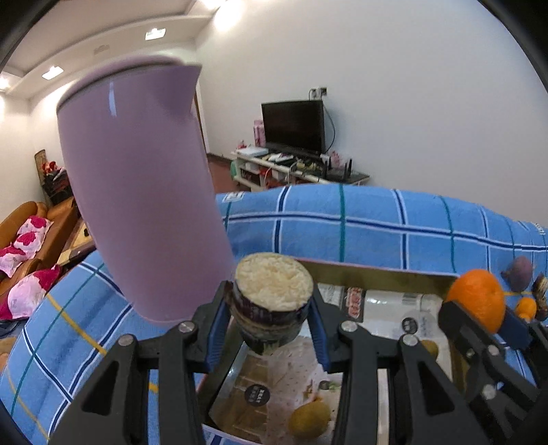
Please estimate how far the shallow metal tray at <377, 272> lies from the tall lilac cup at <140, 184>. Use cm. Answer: 19.7 cm
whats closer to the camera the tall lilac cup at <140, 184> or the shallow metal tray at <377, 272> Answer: The tall lilac cup
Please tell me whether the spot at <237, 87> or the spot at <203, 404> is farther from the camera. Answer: The spot at <237, 87>
